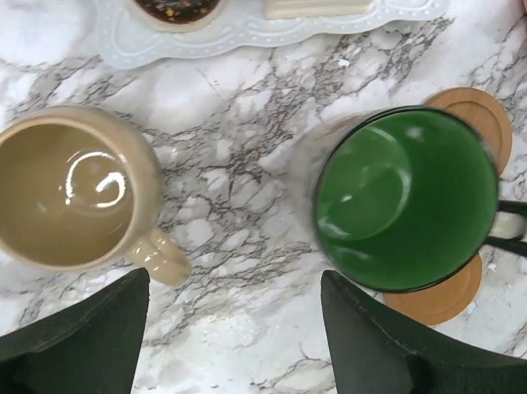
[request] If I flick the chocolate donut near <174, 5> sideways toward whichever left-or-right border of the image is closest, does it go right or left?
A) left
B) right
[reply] A
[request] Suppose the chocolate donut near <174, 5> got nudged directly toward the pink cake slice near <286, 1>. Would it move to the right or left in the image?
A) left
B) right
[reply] B
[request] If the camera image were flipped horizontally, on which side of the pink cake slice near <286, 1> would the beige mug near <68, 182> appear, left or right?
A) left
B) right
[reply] B
